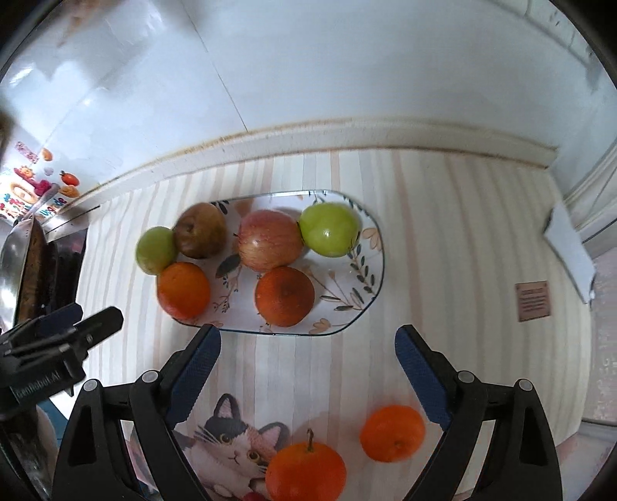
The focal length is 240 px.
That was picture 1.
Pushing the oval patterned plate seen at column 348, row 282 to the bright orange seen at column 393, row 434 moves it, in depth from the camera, closer
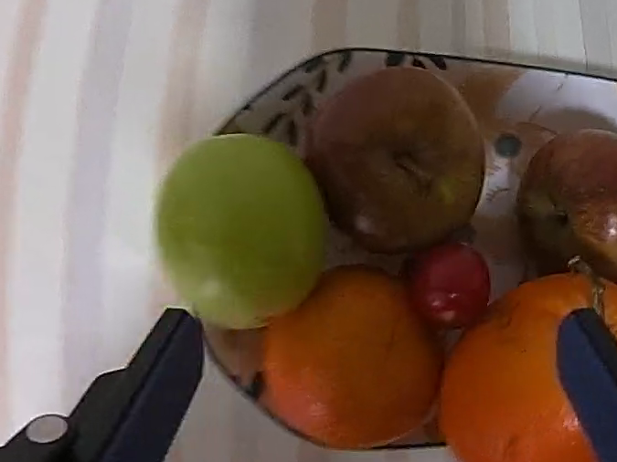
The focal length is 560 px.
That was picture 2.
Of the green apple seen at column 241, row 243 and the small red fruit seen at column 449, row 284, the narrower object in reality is the small red fruit.
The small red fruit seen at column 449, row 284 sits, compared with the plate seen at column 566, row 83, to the left in the photo.
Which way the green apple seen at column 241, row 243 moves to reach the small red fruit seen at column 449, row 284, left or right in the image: right.
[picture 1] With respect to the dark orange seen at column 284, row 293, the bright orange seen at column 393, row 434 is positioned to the right in the frame.
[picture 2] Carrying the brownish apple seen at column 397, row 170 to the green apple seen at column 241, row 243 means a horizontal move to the left in the frame.
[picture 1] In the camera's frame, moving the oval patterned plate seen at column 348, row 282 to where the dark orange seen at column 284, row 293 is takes 0.063m to the left, 0.005m down and 0.041m back.
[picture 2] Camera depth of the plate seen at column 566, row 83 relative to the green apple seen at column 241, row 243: farther.
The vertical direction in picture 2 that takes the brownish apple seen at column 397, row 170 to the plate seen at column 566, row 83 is up.
